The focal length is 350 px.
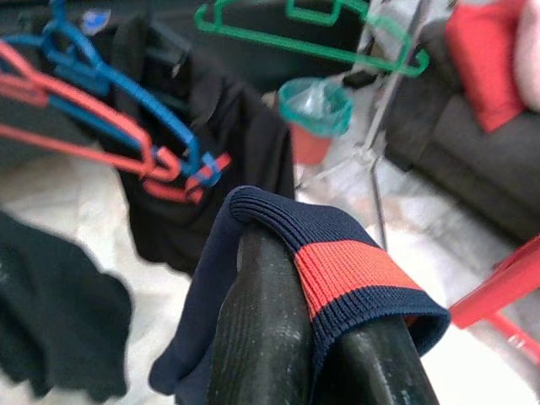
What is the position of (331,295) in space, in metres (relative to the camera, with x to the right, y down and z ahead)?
(0.010, 0.016, 0.058)

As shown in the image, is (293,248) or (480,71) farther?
(480,71)

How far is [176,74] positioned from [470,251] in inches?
44.62

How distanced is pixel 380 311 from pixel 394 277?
0.035 ft

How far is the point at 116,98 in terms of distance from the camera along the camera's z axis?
0.383m

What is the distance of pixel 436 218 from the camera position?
1248 mm

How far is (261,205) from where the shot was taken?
0.262 ft

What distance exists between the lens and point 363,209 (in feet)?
4.047

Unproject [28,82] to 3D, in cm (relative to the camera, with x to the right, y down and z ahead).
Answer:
(-26.4, -13.0, 36.9)

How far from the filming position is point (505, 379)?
90.1 centimetres

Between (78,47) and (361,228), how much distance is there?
1.338ft

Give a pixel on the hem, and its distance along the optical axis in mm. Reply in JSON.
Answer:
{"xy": [337, 271], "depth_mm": 62}

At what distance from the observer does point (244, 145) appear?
17.28 inches

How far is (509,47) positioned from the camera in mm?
936

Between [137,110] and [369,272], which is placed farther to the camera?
[137,110]

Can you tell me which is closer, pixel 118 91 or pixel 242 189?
pixel 242 189

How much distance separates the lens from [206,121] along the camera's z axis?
402 millimetres

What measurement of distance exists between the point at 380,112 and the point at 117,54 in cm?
68.6
